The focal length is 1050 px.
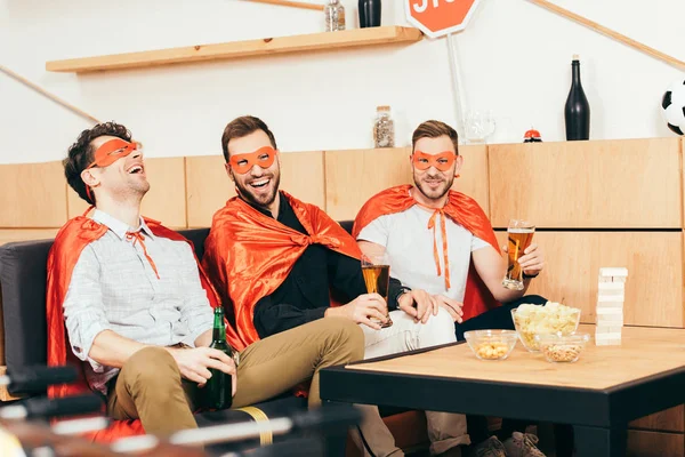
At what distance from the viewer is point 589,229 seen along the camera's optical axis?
429 cm

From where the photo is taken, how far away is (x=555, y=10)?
4.55m

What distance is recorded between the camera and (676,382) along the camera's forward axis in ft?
8.80

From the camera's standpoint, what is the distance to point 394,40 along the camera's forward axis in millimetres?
4840

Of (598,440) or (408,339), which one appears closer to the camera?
(598,440)

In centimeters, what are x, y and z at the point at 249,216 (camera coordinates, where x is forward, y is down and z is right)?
(374, -4, -33)

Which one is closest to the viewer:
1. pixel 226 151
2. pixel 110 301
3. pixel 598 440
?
pixel 598 440

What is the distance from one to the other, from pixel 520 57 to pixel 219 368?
2348 millimetres

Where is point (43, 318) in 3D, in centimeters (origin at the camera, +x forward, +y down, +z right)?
(319, 27, -91)

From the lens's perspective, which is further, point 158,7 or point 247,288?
point 158,7

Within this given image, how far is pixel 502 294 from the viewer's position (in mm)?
4047

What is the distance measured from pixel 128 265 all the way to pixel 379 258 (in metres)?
0.78

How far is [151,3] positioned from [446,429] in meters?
3.27

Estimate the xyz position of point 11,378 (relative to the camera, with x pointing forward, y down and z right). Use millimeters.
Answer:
(1595, 229, -504)

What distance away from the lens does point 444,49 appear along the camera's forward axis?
4.82 meters

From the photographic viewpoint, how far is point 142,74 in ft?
18.7

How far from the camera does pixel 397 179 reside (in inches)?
184

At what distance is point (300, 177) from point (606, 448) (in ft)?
8.99

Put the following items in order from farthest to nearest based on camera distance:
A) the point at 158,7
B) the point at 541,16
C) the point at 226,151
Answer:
1. the point at 158,7
2. the point at 541,16
3. the point at 226,151

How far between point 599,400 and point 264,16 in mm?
3383

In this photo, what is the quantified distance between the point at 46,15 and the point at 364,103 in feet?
7.14

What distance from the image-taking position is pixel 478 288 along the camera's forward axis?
425 centimetres
